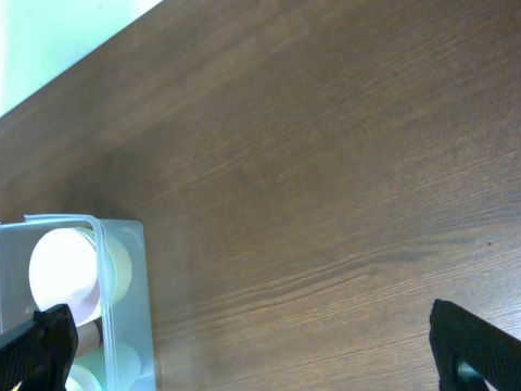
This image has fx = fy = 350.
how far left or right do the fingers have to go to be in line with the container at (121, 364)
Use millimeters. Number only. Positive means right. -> -143
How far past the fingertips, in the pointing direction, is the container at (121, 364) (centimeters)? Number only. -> 21.2
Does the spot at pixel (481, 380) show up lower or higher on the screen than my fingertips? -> lower
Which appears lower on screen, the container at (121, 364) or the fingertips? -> the container at (121, 364)
